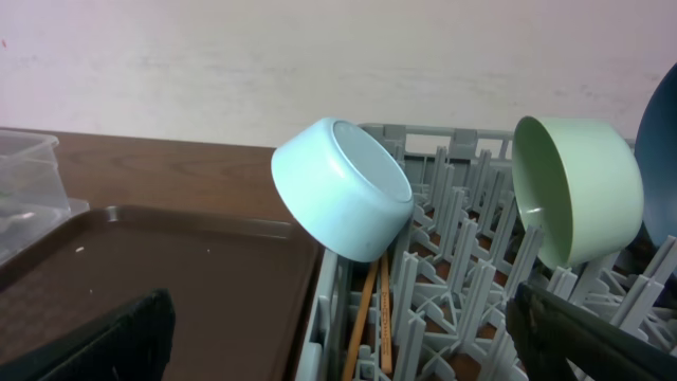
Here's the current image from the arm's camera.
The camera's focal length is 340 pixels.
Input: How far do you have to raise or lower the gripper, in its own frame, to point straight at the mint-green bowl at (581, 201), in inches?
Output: down by 0.8 inches
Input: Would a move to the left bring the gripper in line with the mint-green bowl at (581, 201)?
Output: no
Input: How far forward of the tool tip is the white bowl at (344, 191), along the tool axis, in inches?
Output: 4.9 inches
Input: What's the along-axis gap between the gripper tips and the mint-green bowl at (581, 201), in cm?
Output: 11.2 centimetres
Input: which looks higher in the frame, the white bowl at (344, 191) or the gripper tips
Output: the white bowl at (344, 191)
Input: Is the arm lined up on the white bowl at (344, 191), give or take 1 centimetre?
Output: no
